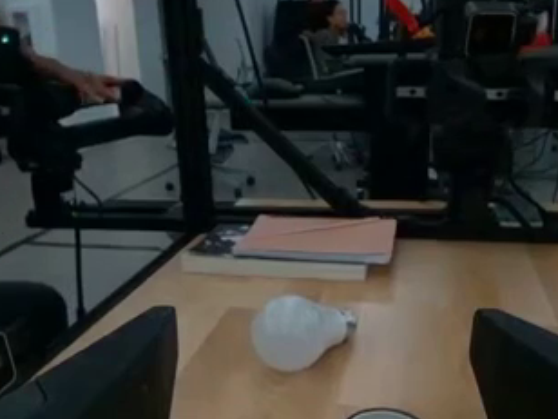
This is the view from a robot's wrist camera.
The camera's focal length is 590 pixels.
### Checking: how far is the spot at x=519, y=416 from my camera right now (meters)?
About 0.09 meters.

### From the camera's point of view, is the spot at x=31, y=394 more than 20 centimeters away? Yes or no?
no

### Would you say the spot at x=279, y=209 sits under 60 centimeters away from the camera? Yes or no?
no

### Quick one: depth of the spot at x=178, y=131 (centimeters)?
It's 79 centimeters away.

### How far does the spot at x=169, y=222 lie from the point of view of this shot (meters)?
I'd say 0.83 meters.

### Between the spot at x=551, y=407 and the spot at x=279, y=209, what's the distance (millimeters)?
About 771 millimeters apart.

